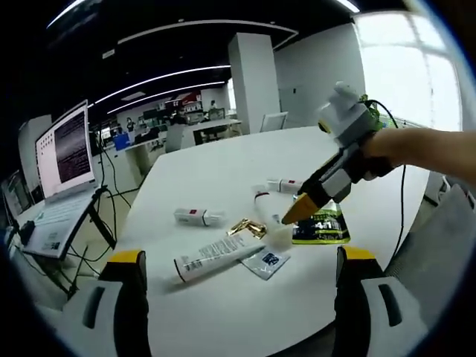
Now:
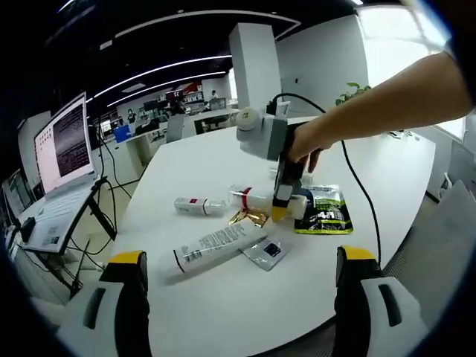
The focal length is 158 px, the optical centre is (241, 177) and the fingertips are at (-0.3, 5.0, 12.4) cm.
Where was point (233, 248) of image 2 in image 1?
[232, 257]
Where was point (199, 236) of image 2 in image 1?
[199, 247]
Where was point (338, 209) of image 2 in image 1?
[335, 219]
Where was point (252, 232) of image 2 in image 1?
[251, 242]
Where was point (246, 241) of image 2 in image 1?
[245, 251]
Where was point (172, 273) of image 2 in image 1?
[173, 282]
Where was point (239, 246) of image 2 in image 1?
[238, 256]
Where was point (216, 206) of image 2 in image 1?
[216, 217]
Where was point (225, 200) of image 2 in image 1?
[224, 211]
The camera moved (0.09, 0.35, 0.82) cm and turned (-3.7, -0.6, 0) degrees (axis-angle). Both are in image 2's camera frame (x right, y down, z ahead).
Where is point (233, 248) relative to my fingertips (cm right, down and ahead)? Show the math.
Match in image 1: (232, 257)
Lens distortion: small
Corrected for the turn = (232, 257) rotated by (3.7, 0.6, 0) degrees = (234, 245)
Disparity in y = 245 - 248 = -3 px, too small to triangulate
Estimated depth: about 23.7 cm
Right of the camera: about -1.2 cm
Down from the camera: about 11.3 cm
From the fingertips = (right, down, depth) - fingertips = (-1.2, 11.3, 23.7) - (-0.3, 5.0, 12.4) = (-0.9, 6.3, 11.3) cm
Would closing now pinch that exact spot? no
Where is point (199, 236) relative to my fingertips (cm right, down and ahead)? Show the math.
Match in image 1: (199, 247)
Lens distortion: small
Corrected for the turn = (199, 247) rotated by (3.7, 0.6, 0) degrees = (202, 235)
Disparity in x = 202 - 199 = 3 px, too small to triangulate
Estimated depth: about 28.3 cm
Right of the camera: about -8.1 cm
Down from the camera: about 11.4 cm
From the fingertips = (right, down, depth) - fingertips = (-8.1, 11.4, 28.3) - (-0.3, 5.0, 12.4) = (-7.8, 6.4, 15.9) cm
Would closing now pinch that exact spot? no
